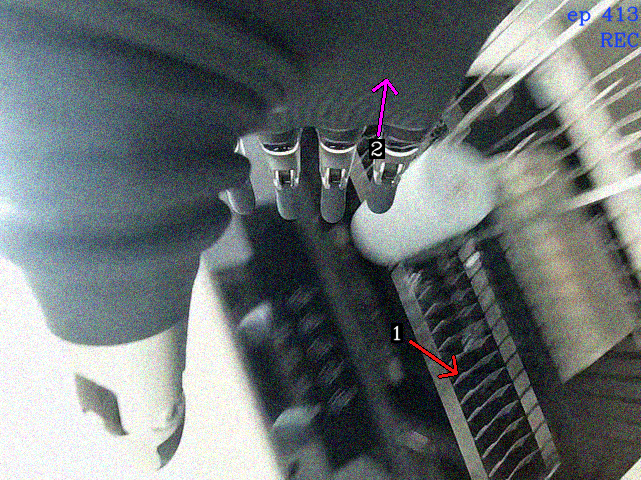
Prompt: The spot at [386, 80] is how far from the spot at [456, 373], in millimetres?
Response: 396

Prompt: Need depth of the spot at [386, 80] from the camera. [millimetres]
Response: 67

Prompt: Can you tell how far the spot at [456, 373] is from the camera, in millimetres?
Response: 381

